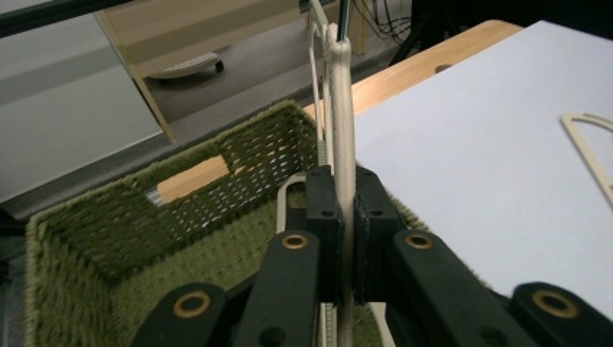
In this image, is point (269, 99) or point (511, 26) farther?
point (269, 99)

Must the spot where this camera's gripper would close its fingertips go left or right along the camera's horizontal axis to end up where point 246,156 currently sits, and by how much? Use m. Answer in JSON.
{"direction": "left", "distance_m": 0.075}

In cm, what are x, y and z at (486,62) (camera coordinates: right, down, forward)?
(32.0, -19.7, 55.5)

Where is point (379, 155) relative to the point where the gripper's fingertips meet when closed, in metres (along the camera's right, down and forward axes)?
(0.090, -0.032, 0.320)

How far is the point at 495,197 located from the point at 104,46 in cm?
127.7

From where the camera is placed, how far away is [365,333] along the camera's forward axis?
11.00 inches

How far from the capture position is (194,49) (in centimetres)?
131.3

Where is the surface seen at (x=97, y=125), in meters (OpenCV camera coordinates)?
(-0.833, -0.193, 1.239)

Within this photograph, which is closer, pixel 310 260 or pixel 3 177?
pixel 310 260

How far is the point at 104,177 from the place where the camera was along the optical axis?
1.352 metres

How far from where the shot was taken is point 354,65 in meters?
1.757

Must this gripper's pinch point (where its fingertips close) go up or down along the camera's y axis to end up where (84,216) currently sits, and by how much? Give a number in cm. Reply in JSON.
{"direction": "down", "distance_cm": 3.1}

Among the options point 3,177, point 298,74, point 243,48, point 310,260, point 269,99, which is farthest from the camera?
point 243,48

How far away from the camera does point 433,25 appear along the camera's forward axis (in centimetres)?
148.8

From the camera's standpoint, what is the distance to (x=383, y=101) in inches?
20.16

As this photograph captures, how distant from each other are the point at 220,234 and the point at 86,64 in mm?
1099

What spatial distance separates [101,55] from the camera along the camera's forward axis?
1.107m

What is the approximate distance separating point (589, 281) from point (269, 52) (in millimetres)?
1899

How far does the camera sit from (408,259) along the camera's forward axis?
65 mm

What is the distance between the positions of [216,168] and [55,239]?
0.712 feet

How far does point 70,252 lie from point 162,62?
3.867 ft

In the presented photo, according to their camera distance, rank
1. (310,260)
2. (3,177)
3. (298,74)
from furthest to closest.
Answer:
(298,74) → (3,177) → (310,260)

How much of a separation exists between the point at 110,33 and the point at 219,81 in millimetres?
698

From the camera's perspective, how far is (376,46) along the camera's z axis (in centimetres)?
184.9

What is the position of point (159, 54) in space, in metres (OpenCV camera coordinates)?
(-0.589, -0.477, 1.247)

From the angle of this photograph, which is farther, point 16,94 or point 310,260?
point 16,94

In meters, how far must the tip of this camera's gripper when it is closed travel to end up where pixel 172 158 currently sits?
0.228
